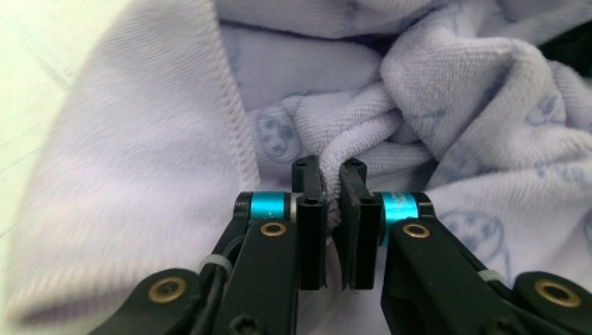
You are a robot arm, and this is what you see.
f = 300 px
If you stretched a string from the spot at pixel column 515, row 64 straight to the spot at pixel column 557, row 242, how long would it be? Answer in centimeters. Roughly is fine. approximately 6cm
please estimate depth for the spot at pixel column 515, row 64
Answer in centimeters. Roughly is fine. approximately 9cm
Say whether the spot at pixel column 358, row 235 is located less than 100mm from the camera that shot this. yep
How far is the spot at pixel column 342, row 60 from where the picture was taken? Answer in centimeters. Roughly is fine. approximately 13cm
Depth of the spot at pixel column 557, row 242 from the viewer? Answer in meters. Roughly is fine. approximately 0.09m
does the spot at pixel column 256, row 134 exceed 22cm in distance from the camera nope
